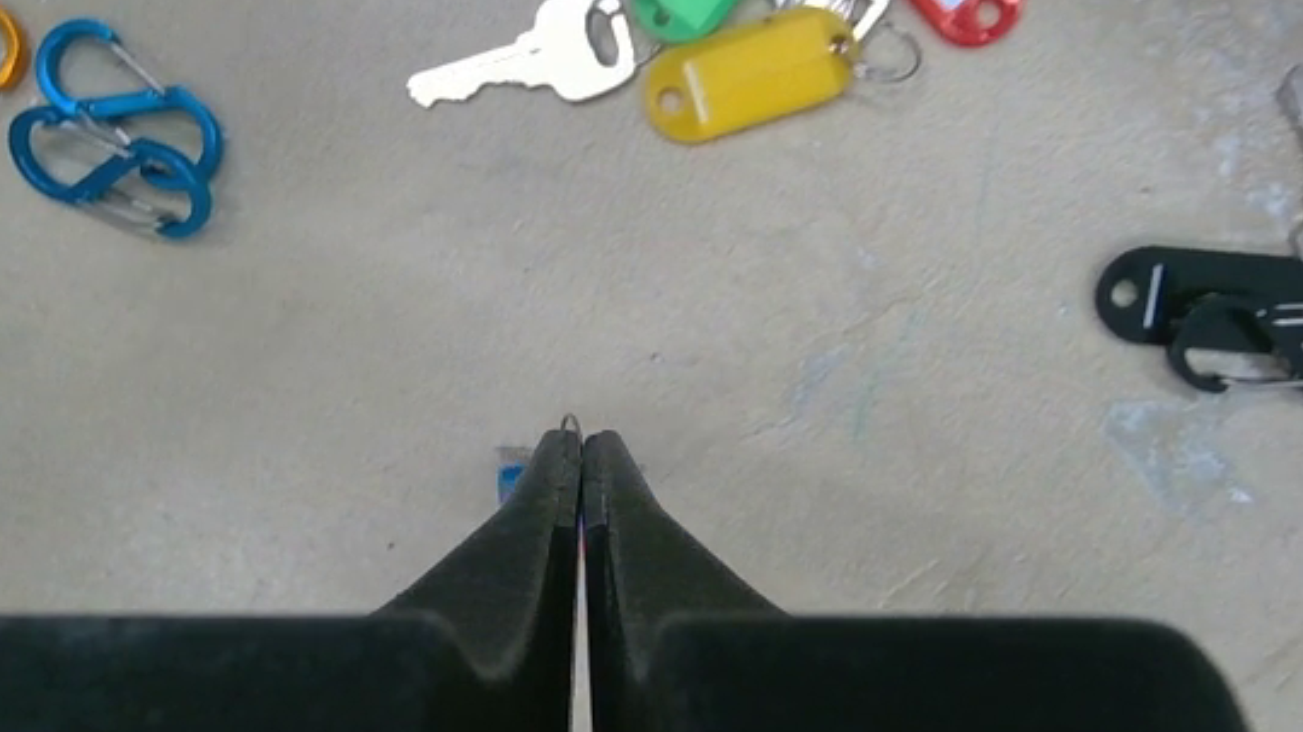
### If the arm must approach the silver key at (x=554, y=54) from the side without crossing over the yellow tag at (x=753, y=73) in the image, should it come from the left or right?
left

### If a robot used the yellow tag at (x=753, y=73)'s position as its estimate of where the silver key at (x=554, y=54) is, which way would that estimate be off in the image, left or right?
right

